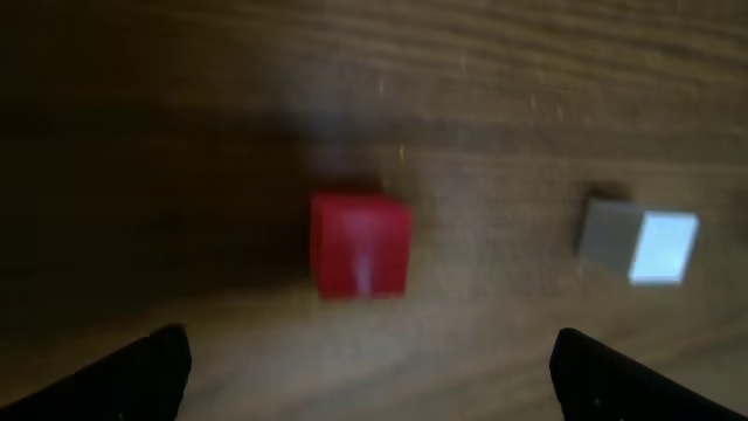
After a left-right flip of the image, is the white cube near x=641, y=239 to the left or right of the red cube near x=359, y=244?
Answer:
left
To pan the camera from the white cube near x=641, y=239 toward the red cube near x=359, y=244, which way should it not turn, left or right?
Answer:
right
